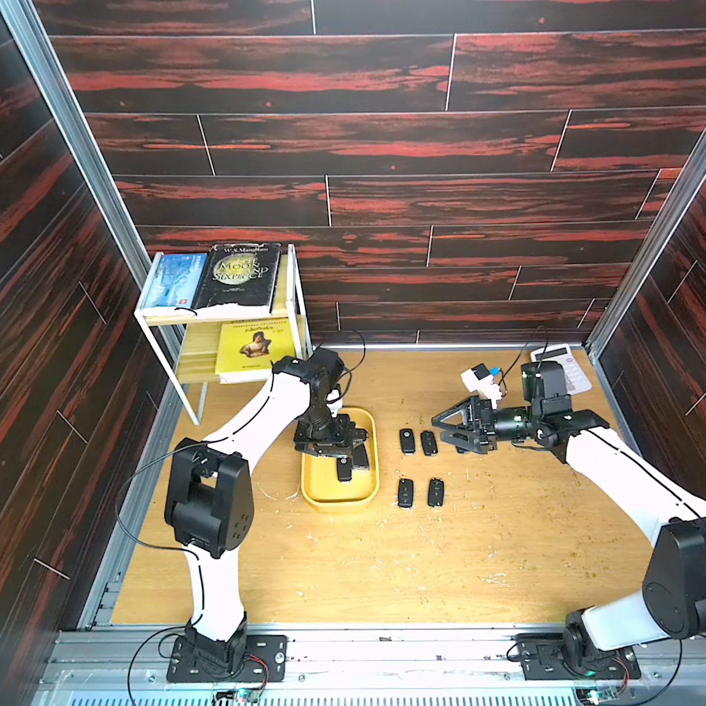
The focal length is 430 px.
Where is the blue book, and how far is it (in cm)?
(173, 290), 85.6 cm
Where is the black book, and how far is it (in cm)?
(236, 282), 86.4 cm
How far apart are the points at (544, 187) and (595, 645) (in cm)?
84.0
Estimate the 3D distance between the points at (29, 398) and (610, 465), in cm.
88.1
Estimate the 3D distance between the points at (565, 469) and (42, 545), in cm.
104.8
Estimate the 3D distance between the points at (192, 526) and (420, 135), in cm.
77.0
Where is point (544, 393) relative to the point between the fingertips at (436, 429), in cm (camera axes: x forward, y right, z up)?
-10.8, 15.0, 6.5
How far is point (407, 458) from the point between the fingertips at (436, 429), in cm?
25.5
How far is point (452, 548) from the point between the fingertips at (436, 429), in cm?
27.4
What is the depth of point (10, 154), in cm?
67.4
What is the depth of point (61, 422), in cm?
79.5
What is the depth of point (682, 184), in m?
0.88
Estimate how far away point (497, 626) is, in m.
0.80
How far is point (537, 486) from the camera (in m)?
0.97
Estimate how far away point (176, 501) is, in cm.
52.5
